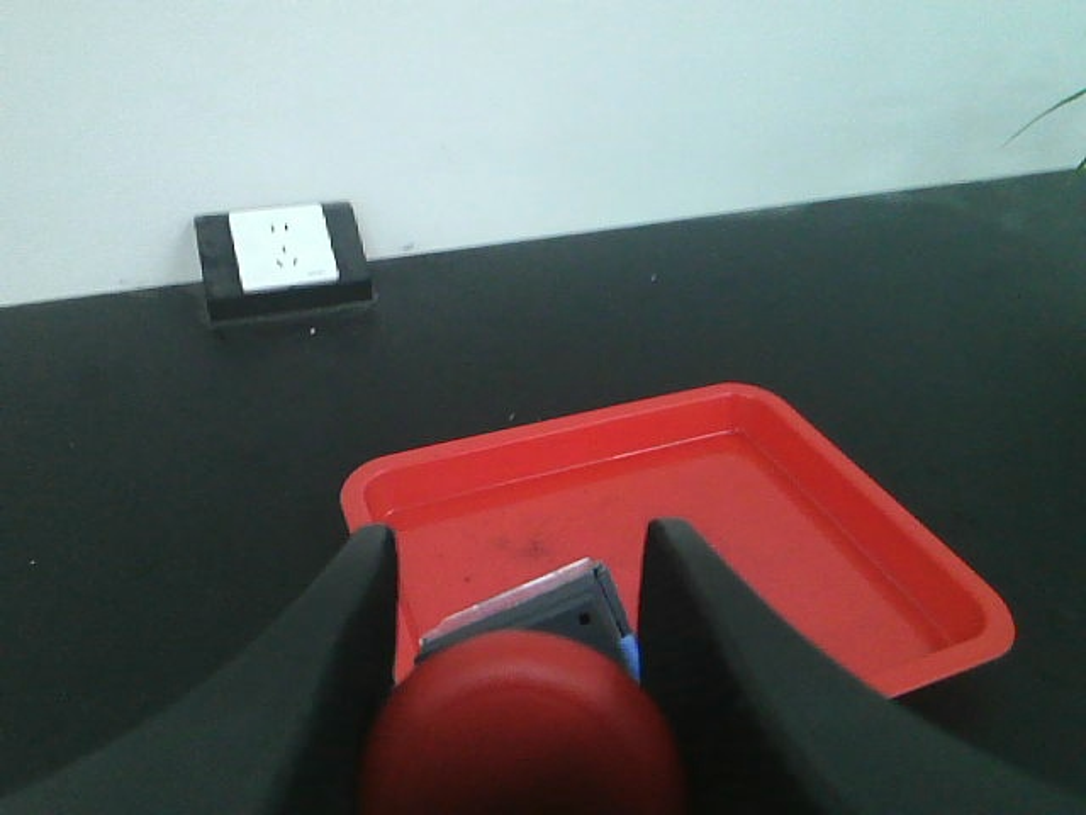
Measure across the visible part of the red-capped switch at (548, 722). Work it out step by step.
Real size ≈ 2.4 cm
Edge pixels: (377, 722), (664, 722)
Size in pixels = 664 − 377 = 287 px
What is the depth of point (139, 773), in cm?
6.3
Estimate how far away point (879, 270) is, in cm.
90.0
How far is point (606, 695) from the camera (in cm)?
7.6
